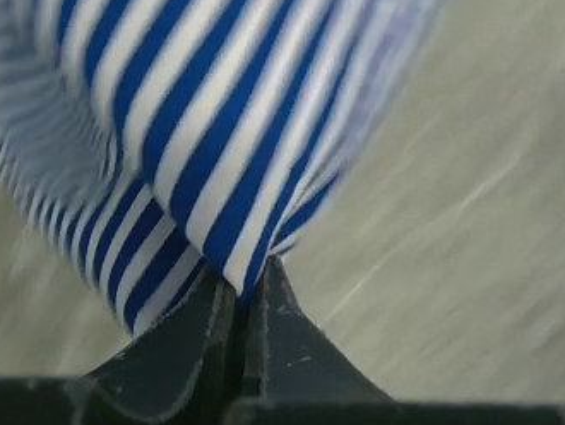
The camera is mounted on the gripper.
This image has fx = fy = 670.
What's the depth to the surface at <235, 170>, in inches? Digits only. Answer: 5.5
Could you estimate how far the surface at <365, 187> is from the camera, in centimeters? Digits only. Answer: 47.1
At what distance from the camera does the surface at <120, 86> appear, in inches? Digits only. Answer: 5.6
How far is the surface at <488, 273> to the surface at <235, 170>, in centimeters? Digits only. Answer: 45.9
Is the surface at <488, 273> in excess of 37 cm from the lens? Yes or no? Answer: yes
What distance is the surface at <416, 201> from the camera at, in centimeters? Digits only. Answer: 50.3
